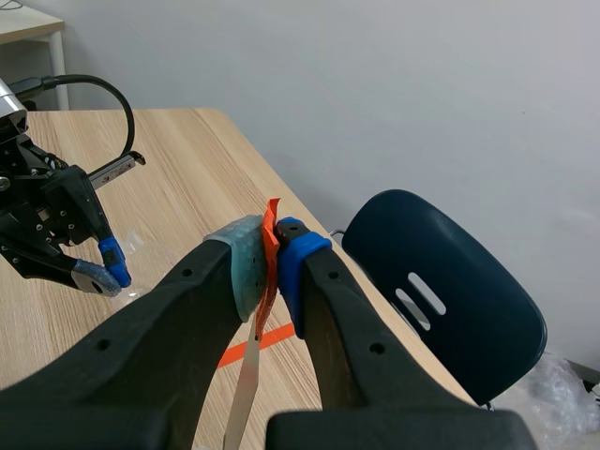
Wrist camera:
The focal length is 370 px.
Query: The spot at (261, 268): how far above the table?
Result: Approx. 37 cm
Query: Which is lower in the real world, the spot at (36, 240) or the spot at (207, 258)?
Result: The spot at (36, 240)
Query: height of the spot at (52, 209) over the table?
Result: Approx. 24 cm
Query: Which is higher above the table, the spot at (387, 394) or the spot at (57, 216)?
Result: The spot at (387, 394)
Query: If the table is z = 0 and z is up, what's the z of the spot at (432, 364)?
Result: Approx. 0 cm
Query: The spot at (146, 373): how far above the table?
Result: Approx. 39 cm
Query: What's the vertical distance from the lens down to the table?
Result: Approx. 46 cm
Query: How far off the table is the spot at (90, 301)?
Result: Approx. 0 cm
